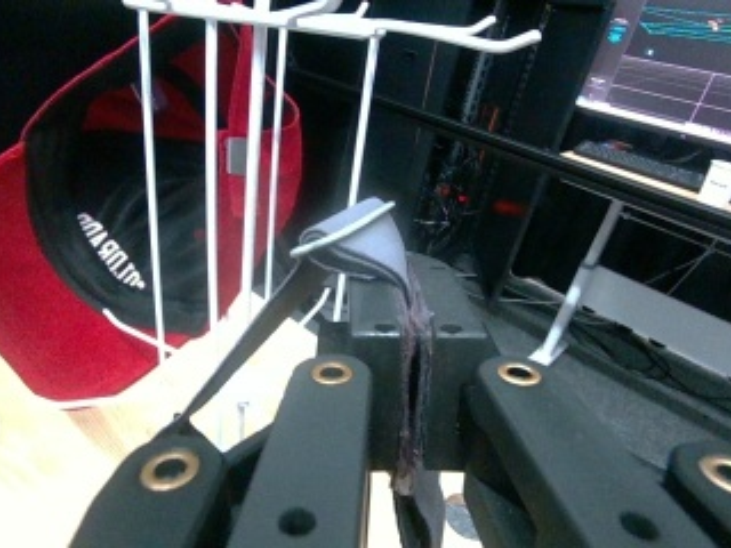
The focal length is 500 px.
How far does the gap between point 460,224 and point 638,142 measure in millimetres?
724

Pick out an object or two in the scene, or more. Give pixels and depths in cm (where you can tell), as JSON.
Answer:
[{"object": "paper cup", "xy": [725, 176], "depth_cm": 106.3}, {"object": "rack", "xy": [211, 172]}, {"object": "cap", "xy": [35, 297], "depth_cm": 34.7}, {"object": "band", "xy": [366, 245]}]

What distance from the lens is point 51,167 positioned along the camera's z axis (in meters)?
0.33

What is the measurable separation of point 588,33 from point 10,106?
58.72 inches

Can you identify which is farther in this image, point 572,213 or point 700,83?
point 572,213

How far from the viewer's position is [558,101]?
1495 millimetres

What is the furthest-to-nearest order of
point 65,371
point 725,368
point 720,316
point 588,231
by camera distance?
1. point 588,231
2. point 720,316
3. point 725,368
4. point 65,371

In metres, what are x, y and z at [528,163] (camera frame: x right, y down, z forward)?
(0.349, -0.238, 1.077)

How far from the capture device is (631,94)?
1.36 metres

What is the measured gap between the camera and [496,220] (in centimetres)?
190.9

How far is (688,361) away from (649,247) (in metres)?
0.49

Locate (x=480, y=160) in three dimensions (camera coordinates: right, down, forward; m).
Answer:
(0.460, -0.453, 2.004)

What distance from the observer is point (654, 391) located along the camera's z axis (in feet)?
5.67

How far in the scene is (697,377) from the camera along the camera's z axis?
1.83 metres

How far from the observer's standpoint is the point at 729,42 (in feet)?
4.03

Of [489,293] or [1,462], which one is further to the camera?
[489,293]

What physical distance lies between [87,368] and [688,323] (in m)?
1.59

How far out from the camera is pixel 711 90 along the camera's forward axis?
127.1 centimetres
